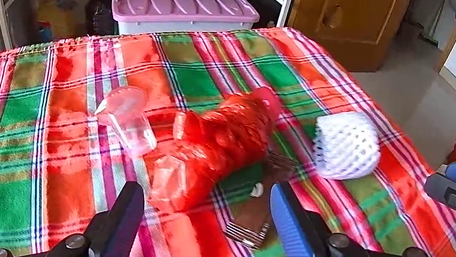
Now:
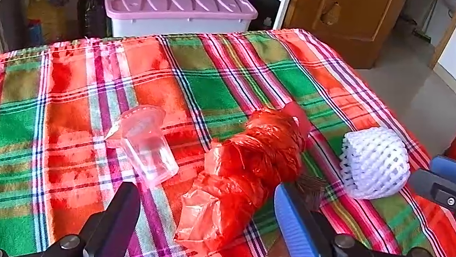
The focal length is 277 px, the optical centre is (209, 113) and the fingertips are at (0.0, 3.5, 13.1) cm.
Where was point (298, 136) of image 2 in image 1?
[264, 115]
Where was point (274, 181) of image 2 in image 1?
[237, 153]
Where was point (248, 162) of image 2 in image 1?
[213, 134]
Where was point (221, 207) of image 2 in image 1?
[186, 170]
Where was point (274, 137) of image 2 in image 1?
[239, 114]
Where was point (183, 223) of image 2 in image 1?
[155, 185]
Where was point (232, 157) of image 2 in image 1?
[194, 124]
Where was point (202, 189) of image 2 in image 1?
[171, 155]
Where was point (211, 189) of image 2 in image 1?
[178, 154]
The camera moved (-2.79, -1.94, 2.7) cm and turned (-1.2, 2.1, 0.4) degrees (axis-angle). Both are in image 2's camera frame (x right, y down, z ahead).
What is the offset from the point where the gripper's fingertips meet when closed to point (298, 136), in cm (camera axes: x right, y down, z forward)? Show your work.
In image 1: (264, 115)
Lens distortion: too large to triangulate
Depth by eye: about 18.7 cm
Right of the camera: about 6.2 cm
Down from the camera: about 1.6 cm
Offset = (right, down, depth) - fingertips = (6.2, 1.6, 18.7) - (0.0, 3.5, 13.1) = (6.2, -1.9, 5.6) cm
Would closing now pinch that exact spot? no
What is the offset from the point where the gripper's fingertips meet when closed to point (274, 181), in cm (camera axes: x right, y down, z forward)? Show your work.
In image 1: (237, 153)
Lens distortion: small
Corrected for the turn = (237, 153) rotated by (1.2, -2.1, -0.4) degrees = (227, 147)
Shift in x = 227 - 274 = -47 px
Pixels from centre = 227 - 209 = 18 px
Depth = (focal length * move right - pixels from centre * move ahead) / shift = (277 * (-2.79) - 18 * 2.7) / (-47) = (-772.83 - 48.6) / (-47) = -821.43 / (-47) = 17.5 cm
Right of the camera = (x - centre x) * depth / focal length = (274 - 209) * 17.5 / 277 = 4.1 cm
Down from the camera = (y - centre y) * depth / focal length = (181 - 113) * 17.5 / 277 = 4.3 cm
Offset = (right, down, depth) - fingertips = (4.1, 4.3, 17.5) - (0.0, 3.5, 13.1) = (4.1, 0.8, 4.4) cm
Would closing now pinch that exact spot? no
